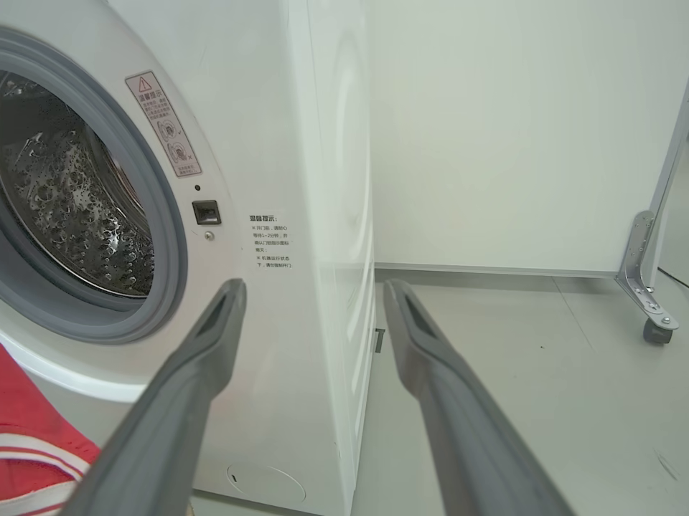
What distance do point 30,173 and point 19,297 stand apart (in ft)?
0.600

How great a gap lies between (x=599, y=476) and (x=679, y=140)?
64.4 centimetres

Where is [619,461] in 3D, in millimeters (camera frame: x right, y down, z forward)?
(419, 312, 569)

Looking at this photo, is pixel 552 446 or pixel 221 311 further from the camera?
pixel 552 446

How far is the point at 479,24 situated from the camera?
67.6 centimetres

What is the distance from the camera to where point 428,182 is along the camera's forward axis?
0.849 meters

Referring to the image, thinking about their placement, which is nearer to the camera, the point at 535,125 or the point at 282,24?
the point at 282,24

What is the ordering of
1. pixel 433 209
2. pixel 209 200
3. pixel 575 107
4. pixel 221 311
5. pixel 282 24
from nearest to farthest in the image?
pixel 221 311, pixel 282 24, pixel 209 200, pixel 575 107, pixel 433 209

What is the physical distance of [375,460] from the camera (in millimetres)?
567

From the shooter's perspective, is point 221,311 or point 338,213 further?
point 338,213

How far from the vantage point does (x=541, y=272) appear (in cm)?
92.9

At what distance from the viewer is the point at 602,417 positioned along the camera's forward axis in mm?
637

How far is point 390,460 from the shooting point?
56.7cm

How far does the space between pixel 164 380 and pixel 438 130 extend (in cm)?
81.5

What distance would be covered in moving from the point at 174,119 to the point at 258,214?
0.095 metres

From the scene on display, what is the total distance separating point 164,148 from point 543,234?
2.833ft

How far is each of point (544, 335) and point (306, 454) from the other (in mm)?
645

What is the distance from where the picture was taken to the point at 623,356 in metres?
0.760

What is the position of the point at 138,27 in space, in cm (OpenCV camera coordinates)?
(-13.0, -14.8, 20.4)

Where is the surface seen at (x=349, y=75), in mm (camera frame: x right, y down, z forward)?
(6, -204, 394)

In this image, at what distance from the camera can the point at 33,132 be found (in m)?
0.423

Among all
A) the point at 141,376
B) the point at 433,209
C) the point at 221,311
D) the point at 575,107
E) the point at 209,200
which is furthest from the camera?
the point at 433,209

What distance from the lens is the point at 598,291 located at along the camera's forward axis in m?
0.954
